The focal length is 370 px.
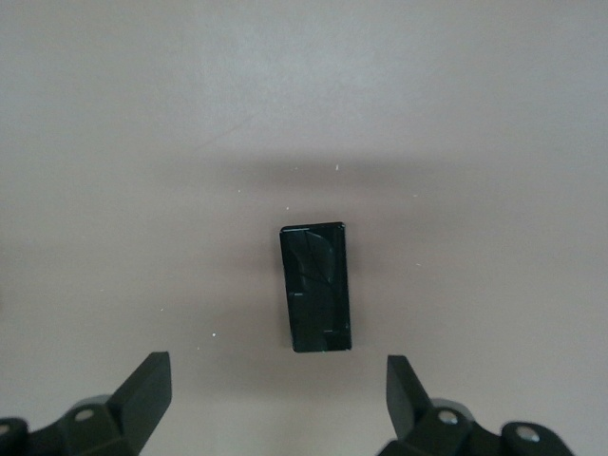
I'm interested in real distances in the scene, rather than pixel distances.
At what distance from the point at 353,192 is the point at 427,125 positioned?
101 millimetres

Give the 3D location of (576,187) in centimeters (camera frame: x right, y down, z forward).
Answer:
(28.8, -4.5, 38.9)

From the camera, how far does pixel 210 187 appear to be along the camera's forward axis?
39.7 cm

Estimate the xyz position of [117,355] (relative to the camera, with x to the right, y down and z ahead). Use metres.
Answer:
(-0.239, 0.159, 0.460)

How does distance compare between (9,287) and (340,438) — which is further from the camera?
(340,438)

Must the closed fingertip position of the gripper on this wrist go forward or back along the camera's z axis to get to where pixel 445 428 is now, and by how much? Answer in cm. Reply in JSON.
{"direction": "back", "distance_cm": 6.5}

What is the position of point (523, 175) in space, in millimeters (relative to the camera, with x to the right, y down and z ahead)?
(230, -57, 386)

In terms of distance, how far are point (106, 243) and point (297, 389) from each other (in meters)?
0.293

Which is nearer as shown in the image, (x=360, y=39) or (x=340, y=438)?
(x=360, y=39)

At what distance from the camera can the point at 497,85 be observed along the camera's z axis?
1.184 ft

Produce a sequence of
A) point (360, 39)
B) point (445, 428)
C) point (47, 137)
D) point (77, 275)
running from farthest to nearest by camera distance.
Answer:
point (77, 275) > point (47, 137) > point (360, 39) > point (445, 428)

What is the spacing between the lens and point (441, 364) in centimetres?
45.5

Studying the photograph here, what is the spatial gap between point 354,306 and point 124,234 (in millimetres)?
277

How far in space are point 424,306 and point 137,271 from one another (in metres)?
0.339

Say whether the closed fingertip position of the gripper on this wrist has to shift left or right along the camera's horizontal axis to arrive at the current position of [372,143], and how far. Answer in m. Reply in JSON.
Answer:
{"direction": "right", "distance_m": 0.079}

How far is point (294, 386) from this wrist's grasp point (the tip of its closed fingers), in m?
0.337

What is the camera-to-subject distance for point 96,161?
15.36 inches

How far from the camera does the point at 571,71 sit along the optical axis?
0.356 metres

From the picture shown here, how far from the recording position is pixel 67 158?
389mm

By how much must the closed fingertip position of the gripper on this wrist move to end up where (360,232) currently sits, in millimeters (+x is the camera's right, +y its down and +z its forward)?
(71, -57, 245)

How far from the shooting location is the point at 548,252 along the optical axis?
0.411 m

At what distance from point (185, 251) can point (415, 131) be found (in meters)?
0.282

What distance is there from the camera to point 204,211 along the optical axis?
40.4 centimetres

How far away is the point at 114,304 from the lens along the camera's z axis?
43.9 cm

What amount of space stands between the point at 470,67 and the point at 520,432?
0.352 meters

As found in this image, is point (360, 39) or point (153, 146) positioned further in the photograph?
point (153, 146)

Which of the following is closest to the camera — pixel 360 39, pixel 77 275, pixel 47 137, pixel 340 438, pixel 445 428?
pixel 445 428
